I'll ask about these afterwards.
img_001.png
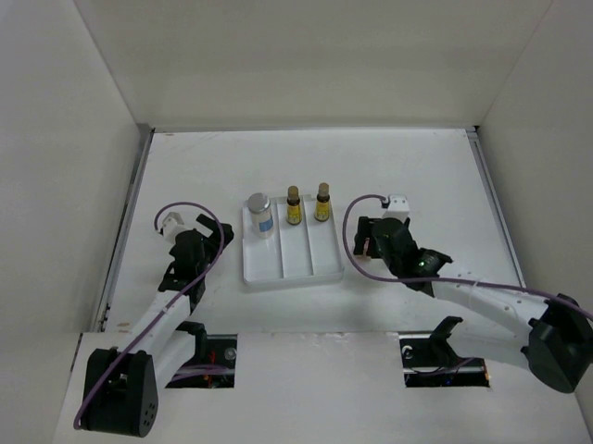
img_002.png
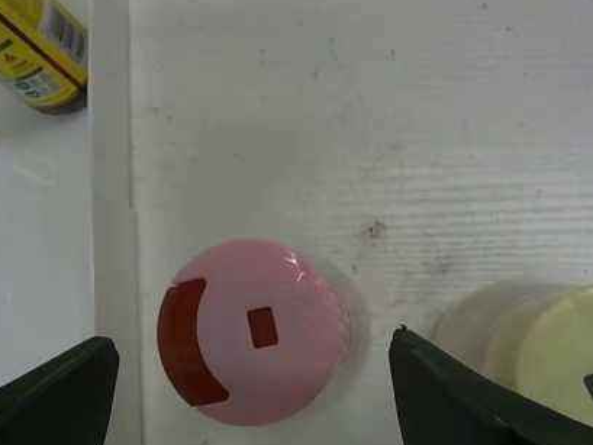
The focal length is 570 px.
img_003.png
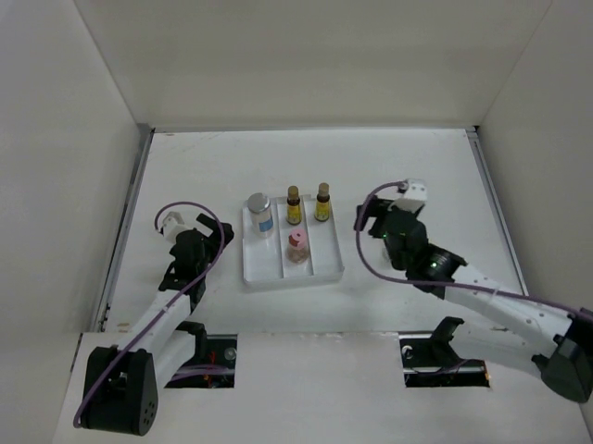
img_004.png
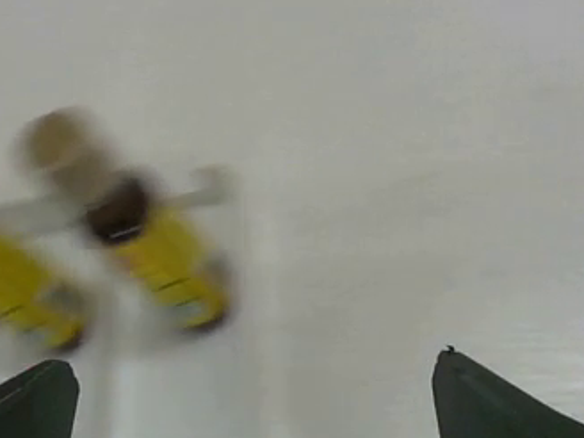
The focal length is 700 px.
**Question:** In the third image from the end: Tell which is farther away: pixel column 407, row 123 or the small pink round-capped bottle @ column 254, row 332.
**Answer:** It's pixel column 407, row 123.

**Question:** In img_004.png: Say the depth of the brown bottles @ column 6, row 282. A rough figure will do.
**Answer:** Depth: 313 millimeters.

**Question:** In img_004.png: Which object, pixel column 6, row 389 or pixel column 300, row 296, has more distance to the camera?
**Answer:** That would be pixel column 300, row 296.

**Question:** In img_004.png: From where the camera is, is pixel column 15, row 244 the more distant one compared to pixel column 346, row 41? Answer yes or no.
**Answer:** No

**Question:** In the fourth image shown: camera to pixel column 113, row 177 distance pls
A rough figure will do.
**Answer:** Roughly 258 millimeters from the viewpoint.

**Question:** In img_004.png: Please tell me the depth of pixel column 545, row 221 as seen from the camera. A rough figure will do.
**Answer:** I'd estimate 358 millimeters.

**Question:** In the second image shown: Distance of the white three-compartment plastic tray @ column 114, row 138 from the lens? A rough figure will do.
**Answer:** The white three-compartment plastic tray @ column 114, row 138 sits about 250 millimeters away.

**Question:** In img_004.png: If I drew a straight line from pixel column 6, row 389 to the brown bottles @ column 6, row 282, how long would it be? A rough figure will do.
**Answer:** Roughly 208 millimeters in a straight line.

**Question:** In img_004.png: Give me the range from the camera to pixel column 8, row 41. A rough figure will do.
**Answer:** About 523 millimeters.

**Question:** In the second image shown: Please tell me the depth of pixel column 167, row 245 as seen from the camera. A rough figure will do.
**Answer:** Roughly 255 millimeters from the viewpoint.

